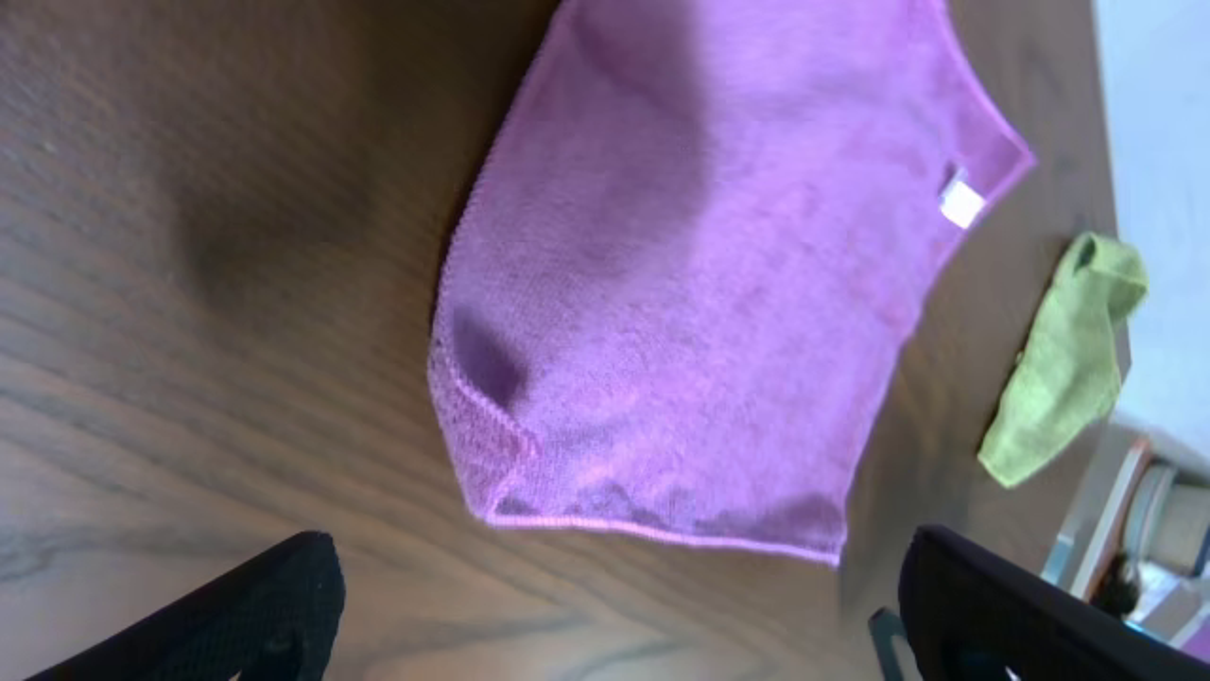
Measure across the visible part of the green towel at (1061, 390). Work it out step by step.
Physical size ≈ 23.3 cm
Endpoints: (1024, 480), (1123, 244)
Size in pixels = sqrt((1123 - 1024)^2 + (480 - 244)^2) = 256 px
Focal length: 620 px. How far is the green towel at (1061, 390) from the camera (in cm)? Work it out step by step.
Distance = focal length * physical size / size in pixels = 620 * 23.3 / 256 = 56.4 cm
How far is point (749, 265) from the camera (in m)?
0.269
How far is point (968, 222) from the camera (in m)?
0.393
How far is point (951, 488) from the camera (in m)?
0.510
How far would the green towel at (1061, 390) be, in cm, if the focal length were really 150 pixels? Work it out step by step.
Distance = focal length * physical size / size in pixels = 150 * 23.3 / 256 = 13.7 cm
